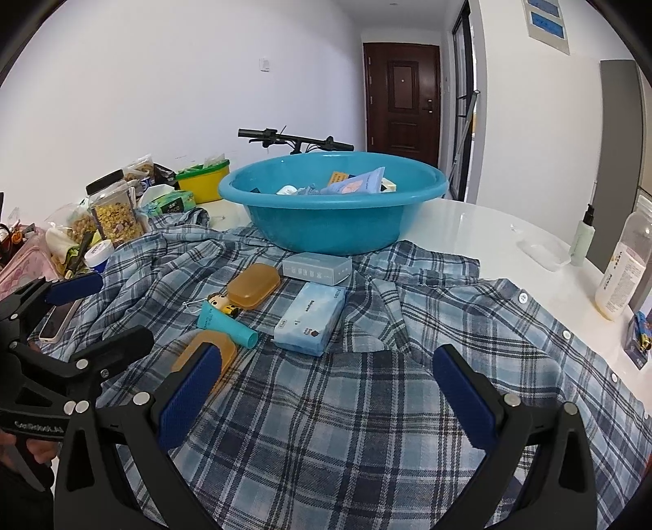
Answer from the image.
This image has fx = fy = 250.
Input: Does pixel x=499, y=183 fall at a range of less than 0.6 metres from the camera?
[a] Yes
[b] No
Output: [b] No
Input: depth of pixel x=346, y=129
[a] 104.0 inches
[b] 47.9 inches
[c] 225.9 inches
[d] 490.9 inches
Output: [a] 104.0 inches
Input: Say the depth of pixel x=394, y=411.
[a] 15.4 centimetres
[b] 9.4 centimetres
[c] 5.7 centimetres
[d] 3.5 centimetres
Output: [a] 15.4 centimetres
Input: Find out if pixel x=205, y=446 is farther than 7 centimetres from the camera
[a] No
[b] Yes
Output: [b] Yes
